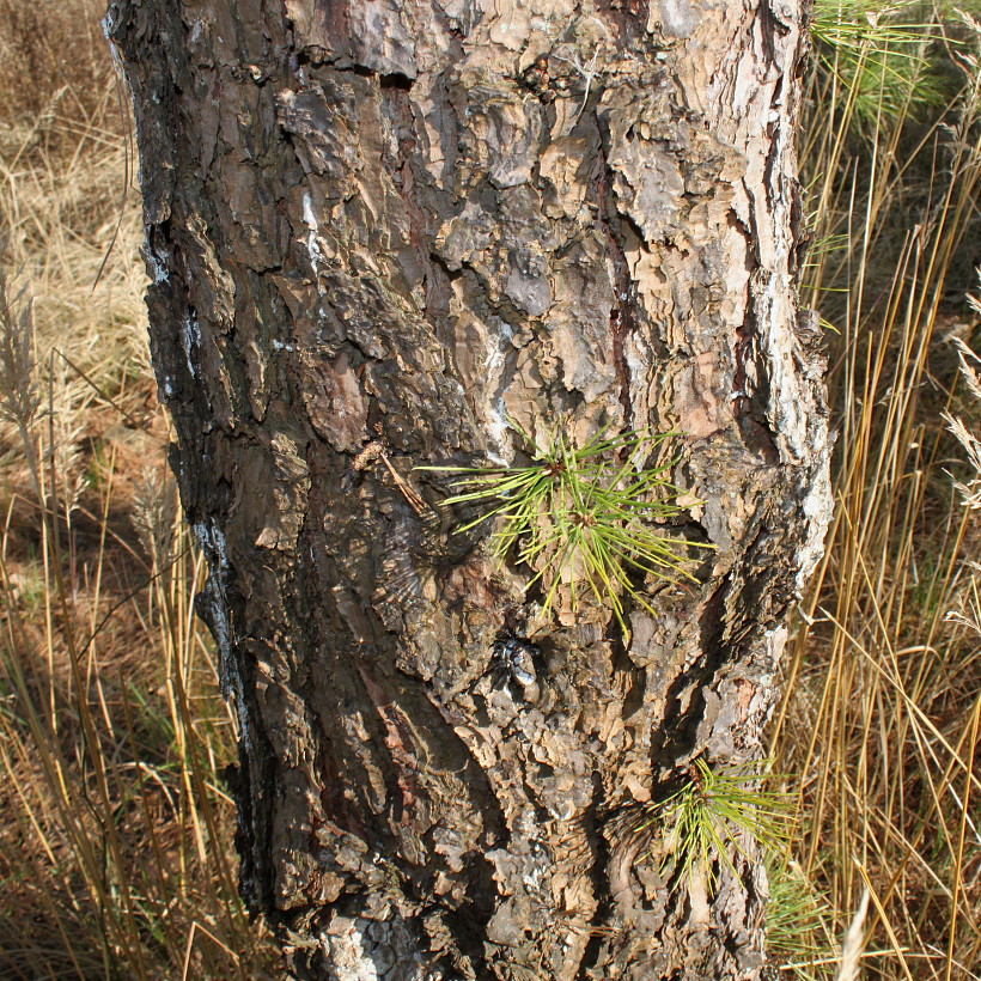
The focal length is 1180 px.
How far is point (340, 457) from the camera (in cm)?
52.8
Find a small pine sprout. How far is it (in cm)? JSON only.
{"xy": [582, 516], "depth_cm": 48.9}
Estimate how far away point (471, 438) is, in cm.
51.0
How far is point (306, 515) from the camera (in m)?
0.541
